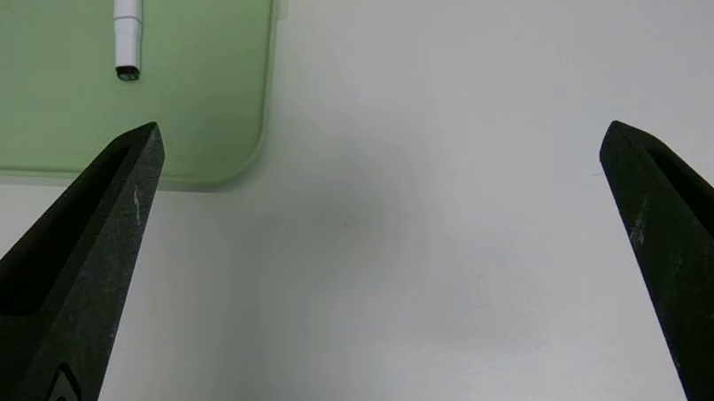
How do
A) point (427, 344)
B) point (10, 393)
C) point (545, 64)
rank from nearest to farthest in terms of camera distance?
1. point (10, 393)
2. point (427, 344)
3. point (545, 64)

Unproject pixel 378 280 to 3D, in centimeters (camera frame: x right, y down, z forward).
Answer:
(1.2, 4.4, 32.5)

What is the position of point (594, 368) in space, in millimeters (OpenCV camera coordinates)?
(124, 88, 312)

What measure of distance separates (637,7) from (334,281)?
0.243 meters

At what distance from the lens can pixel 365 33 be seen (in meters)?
0.351

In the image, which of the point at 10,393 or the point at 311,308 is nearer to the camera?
the point at 10,393

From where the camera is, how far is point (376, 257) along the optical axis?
0.328 meters

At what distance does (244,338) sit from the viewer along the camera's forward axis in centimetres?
32.4

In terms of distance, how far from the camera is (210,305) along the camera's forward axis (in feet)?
1.075

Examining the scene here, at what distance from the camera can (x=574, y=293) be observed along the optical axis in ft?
1.046

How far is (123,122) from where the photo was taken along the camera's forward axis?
0.348 meters

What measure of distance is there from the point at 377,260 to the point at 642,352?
14.6cm

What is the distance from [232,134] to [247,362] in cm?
13.2

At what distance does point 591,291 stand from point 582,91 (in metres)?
0.114

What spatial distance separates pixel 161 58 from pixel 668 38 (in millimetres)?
308

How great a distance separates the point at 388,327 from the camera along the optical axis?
0.321 metres

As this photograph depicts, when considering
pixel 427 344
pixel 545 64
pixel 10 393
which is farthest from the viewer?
pixel 545 64

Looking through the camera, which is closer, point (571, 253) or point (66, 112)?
point (571, 253)

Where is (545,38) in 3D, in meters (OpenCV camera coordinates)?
(0.113, -0.097, 0.344)

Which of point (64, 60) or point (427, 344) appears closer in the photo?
point (427, 344)

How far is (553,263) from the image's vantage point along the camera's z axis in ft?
1.057

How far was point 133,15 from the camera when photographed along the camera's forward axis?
1.131 ft

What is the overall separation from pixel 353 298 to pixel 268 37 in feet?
0.550
